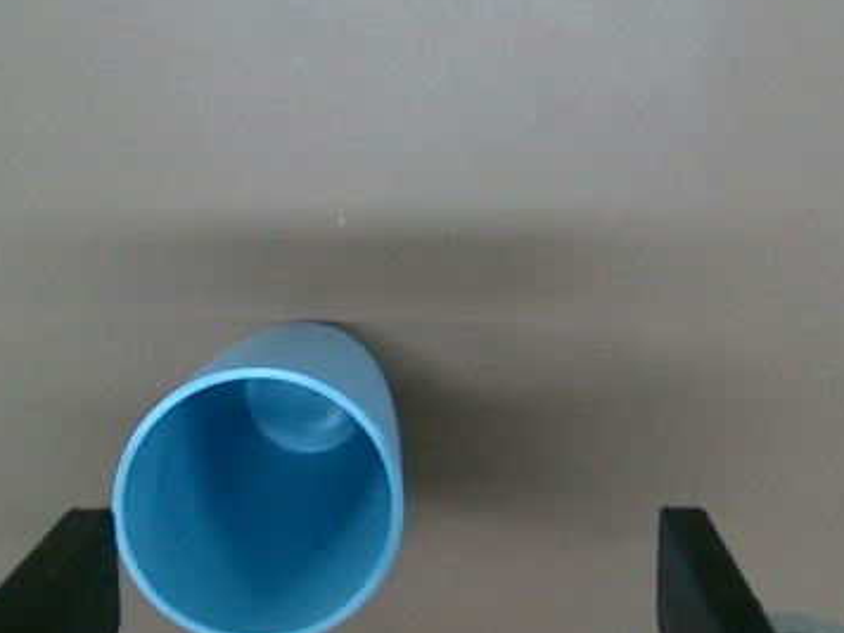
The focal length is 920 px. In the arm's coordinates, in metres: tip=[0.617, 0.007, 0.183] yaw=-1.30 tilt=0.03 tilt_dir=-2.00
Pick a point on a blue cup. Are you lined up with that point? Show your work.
Blue cup: pixel (259, 484)
Going straight down, the gripper lands at: (411, 292)
Gap right in the picture ≈ -0.056 m
Gap up in the picture ≈ -0.066 m
Picture right, in the arm's axes = (cos(yaw), sin(yaw)) = (cos(-1.30), sin(-1.30)) = (0.267, -0.964)
Picture up, in the arm's axes = (-sin(yaw), cos(yaw)) = (0.964, 0.267)
Move = gap right × picture right + gap up × picture up = -0.056 × (0.267, -0.964) + (-0.066) × (0.964, 0.267) = (-0.079, 0.036) m
Goal = tip + move = (0.617, 0.007) + (-0.079, 0.036) = (0.538, 0.043) m
Length of the move = √((-0.079)² + 0.036²) = 0.087 m
Lined up (within 0.02 m)? 0.087 ≥ 0.02, so no
